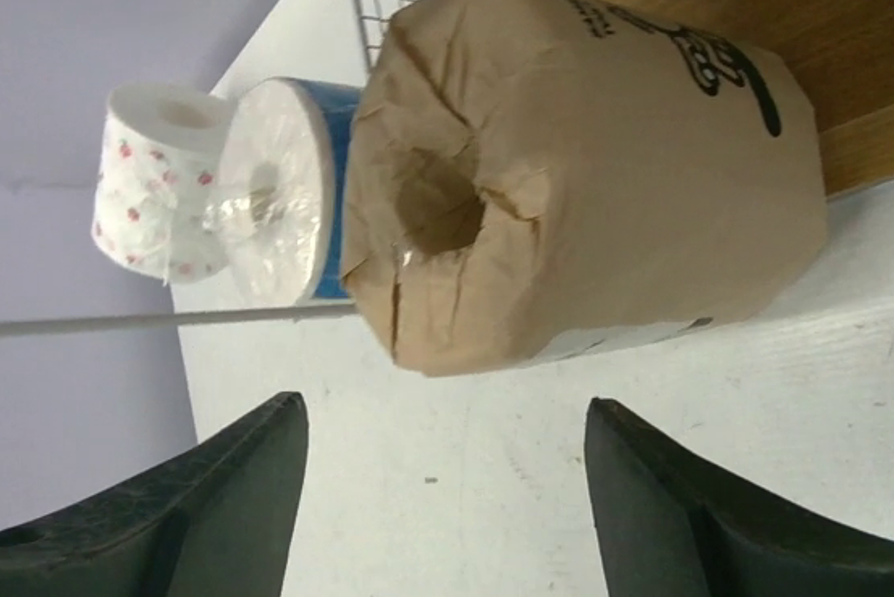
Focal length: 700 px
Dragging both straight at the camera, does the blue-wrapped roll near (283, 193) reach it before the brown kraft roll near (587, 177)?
no
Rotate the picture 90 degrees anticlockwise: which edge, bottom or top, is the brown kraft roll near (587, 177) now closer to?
top
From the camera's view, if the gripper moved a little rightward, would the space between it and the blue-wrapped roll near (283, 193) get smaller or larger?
larger
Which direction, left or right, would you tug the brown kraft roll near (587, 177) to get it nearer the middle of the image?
left
